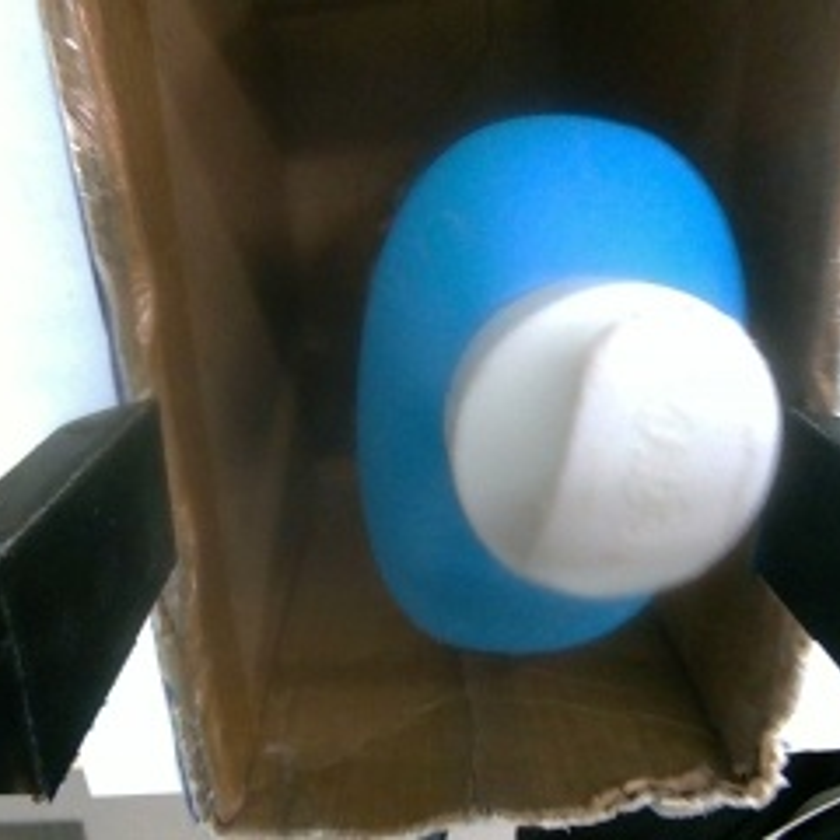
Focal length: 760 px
Query: If this photo were flipped vertically, which side would the white cap near column 614, row 407 be on, right or left?
Result: right
Query: If the image were rotated 180 degrees, which side would the white cap near column 614, row 407 be on, right or left?
Result: left
Query: Which direction of camera yaw, right or left, would bring the box near column 551, row 747 closer to the middle of the image?
Result: right
